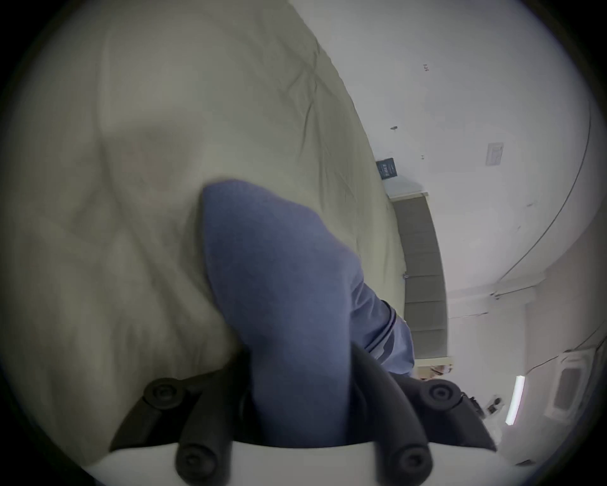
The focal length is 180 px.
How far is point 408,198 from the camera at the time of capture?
4.029 ft

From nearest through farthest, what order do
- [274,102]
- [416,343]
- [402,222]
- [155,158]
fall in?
1. [155,158]
2. [274,102]
3. [416,343]
4. [402,222]

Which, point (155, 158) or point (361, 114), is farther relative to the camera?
point (361, 114)

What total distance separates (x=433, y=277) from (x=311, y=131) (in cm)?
113.6

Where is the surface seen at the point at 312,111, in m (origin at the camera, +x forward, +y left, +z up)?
(0.263, -0.015, 0.235)

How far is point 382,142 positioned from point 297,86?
0.922 m

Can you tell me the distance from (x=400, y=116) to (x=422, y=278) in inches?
39.03

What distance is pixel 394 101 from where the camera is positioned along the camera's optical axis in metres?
0.688

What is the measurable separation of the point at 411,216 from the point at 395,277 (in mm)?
677

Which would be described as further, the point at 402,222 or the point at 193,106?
the point at 402,222

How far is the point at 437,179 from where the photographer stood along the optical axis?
1.036m

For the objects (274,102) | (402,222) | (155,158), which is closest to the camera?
(155,158)

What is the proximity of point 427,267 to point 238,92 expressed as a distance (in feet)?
4.074

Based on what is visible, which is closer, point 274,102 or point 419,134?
point 274,102

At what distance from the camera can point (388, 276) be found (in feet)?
1.934

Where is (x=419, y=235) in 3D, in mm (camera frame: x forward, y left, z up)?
(1064, -794, 59)

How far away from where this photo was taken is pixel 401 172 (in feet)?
3.566

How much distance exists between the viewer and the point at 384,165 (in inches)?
42.28

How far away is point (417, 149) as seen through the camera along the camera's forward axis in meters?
0.909

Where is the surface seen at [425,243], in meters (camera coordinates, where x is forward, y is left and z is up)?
(1.021, -0.809, 0.000)

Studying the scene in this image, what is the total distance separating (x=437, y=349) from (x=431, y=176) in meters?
1.173

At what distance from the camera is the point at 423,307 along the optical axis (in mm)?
909

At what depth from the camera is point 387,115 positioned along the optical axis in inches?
30.28
